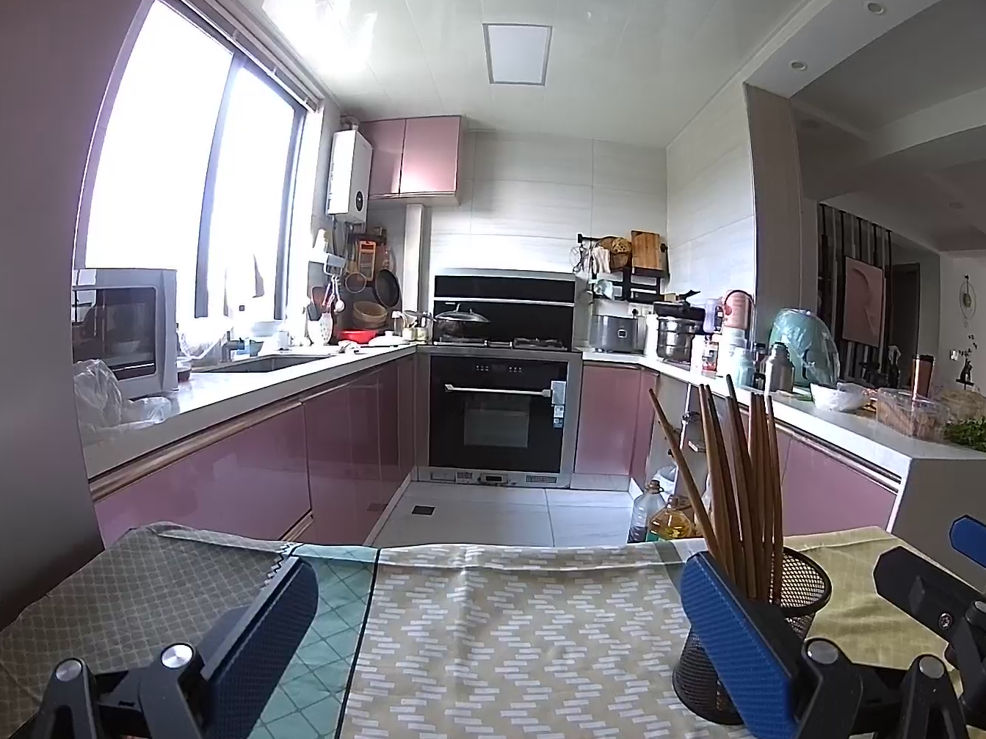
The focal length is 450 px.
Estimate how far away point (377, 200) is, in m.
2.511
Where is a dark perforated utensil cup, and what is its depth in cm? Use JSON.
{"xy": [701, 692], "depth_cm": 22.9}
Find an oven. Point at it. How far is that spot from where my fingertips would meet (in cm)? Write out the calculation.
Where the fingertips would meet: pixel (497, 548), depth: about 13.1 cm
Oven: pixel (501, 407), depth: about 244.9 cm
Ahead = object depth - fingertip depth = 244.9 - 13.1 = 231.8 cm
Right of the fingertips: about 1.9 cm
Down from the fingertips: about -15.7 cm
Total distance = sqrt(ahead^2 + right^2 + down^2) = sqrt(231.8^2 + 1.9^2 + (-15.7)^2) = 232.3 cm
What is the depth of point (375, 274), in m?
2.663
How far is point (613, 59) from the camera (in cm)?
152.6
